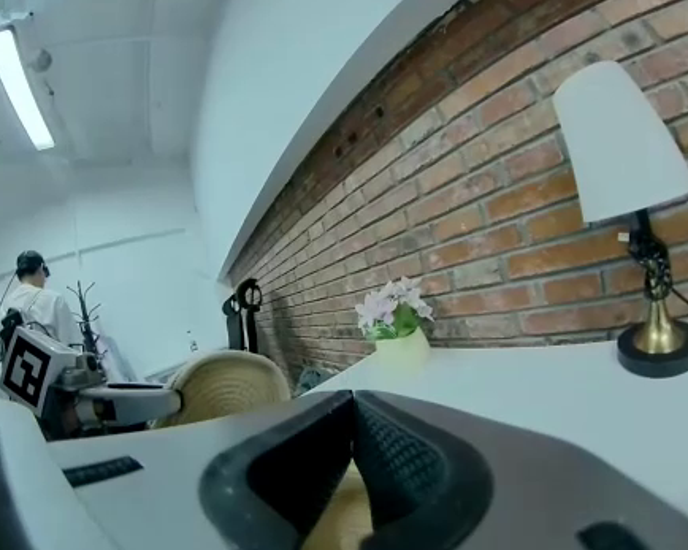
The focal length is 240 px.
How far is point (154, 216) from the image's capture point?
235.7cm

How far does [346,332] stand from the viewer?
36.69 inches

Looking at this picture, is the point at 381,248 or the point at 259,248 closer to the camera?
the point at 381,248

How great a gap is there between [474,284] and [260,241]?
1300 millimetres

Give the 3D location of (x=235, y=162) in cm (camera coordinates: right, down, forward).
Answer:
(-56.7, -58.6, 112.2)

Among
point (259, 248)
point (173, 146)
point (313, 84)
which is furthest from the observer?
point (173, 146)

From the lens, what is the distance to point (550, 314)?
364 mm

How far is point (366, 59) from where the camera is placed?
0.425m

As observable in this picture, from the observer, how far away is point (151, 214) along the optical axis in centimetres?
233.7

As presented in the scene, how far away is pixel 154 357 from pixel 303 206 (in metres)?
2.345

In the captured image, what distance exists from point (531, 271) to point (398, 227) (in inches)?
13.16

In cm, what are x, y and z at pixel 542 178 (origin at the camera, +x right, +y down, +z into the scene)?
(34.6, -17.0, 32.7)

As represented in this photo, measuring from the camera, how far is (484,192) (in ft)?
1.379

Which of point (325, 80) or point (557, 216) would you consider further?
point (325, 80)

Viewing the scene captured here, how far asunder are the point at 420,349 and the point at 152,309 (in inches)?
107.49

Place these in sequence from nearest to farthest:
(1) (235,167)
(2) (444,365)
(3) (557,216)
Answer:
(3) (557,216)
(2) (444,365)
(1) (235,167)

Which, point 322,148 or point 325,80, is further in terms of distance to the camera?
point 322,148

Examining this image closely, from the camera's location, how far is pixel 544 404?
0.241m

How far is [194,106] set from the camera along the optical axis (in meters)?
1.955

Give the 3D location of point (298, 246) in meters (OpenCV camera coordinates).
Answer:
(-0.207, -0.131, 1.079)

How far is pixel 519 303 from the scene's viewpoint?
41.1 cm

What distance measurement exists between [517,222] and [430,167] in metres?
0.227

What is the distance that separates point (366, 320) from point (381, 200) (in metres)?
0.331
